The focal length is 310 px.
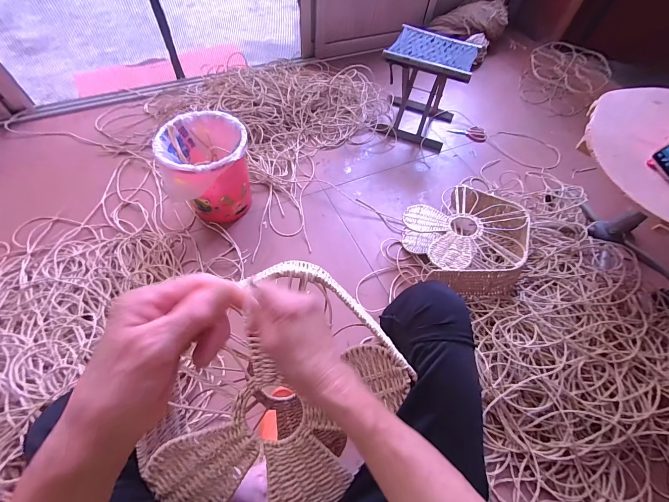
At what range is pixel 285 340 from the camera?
287 millimetres

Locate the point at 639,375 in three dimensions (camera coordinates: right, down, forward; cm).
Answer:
(67.7, 27.7, 68.2)

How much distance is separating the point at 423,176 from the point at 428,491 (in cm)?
106.1

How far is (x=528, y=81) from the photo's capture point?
1433mm

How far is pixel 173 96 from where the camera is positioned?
1.288 meters

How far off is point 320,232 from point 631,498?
971mm

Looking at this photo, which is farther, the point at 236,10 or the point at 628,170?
the point at 236,10

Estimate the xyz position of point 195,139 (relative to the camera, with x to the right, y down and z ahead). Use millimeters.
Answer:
(-418, -336, 924)

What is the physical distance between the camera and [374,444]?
278mm

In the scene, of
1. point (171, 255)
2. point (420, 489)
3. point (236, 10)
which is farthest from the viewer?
point (236, 10)

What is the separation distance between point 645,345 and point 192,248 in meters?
1.208

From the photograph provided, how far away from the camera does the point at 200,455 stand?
38.6cm

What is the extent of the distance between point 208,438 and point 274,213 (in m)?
0.750

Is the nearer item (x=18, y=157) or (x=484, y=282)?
(x=484, y=282)

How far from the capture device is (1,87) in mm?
1080

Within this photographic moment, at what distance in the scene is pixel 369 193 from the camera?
1122 millimetres

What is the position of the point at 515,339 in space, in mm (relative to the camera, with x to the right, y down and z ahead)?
(445, 216, 757)

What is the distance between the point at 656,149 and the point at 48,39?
8.918ft

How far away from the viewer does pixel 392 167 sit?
3.950ft

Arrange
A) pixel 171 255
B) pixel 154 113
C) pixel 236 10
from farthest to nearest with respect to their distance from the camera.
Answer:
pixel 236 10, pixel 154 113, pixel 171 255

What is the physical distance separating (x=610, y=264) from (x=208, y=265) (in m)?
1.146

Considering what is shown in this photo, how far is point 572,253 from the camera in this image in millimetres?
830
